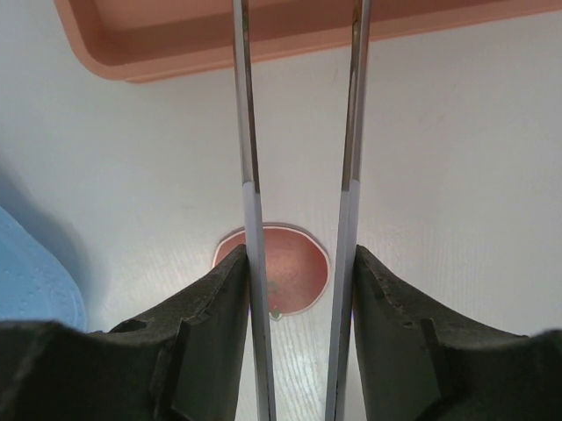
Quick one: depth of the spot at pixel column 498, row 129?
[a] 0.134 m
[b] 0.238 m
b
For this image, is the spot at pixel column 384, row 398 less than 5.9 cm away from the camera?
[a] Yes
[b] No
b
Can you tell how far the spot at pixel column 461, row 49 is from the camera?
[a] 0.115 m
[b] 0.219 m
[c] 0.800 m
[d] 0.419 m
b
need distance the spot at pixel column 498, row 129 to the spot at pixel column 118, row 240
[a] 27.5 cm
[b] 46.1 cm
a
